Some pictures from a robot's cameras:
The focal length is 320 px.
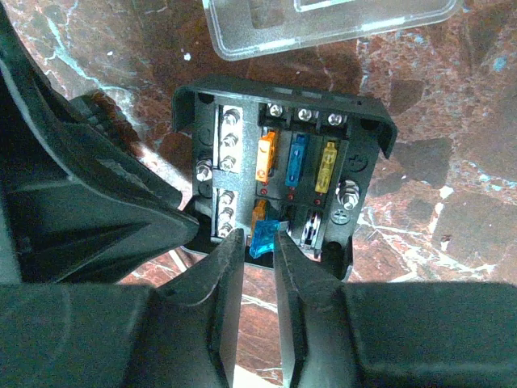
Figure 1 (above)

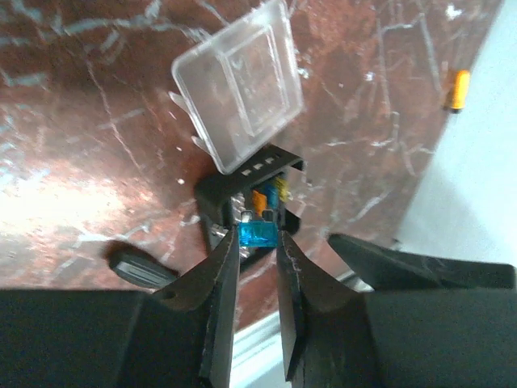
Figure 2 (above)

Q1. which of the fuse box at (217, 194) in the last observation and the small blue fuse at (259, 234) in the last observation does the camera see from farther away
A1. The fuse box.

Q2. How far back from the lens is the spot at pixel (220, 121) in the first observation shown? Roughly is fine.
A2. About 0.14 m.

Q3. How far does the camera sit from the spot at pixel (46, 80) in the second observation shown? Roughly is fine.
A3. About 0.14 m.

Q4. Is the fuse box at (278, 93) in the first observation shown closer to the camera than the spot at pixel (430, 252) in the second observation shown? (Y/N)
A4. Y.

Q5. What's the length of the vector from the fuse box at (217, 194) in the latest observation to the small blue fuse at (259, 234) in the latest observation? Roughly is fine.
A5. About 0.08 m.

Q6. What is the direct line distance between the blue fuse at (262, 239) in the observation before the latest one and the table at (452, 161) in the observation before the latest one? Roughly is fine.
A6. About 0.10 m.

